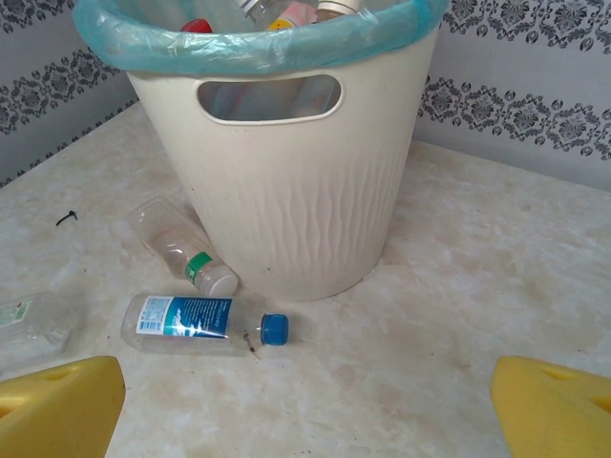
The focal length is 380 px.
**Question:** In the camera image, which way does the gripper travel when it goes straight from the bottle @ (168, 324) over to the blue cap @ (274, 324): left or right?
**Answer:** Right

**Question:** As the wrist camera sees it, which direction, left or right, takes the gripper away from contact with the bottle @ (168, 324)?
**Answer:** Right

